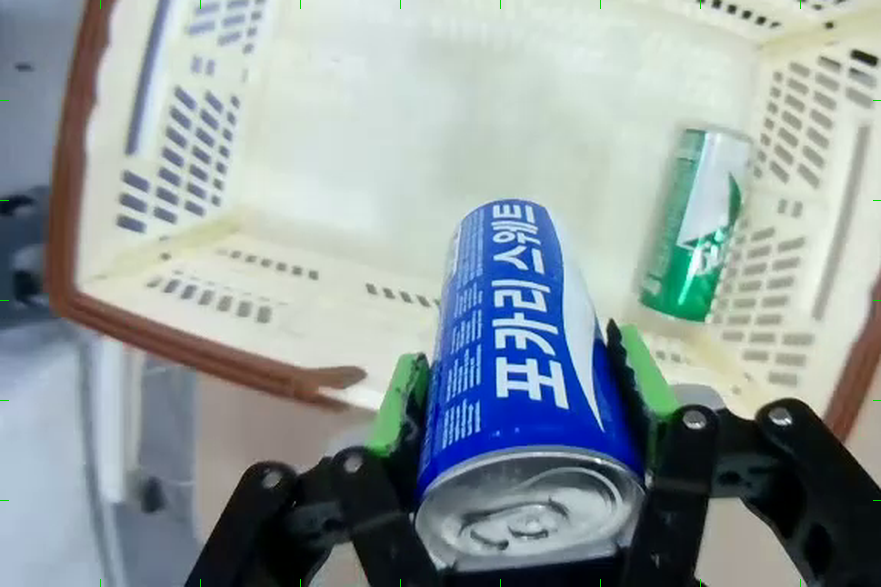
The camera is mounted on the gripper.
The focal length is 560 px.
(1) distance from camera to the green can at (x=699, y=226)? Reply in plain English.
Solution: The green can at (x=699, y=226) is at a depth of 352 mm.
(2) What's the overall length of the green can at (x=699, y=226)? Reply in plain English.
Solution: Lengthwise, the green can at (x=699, y=226) comes in at around 131 mm.
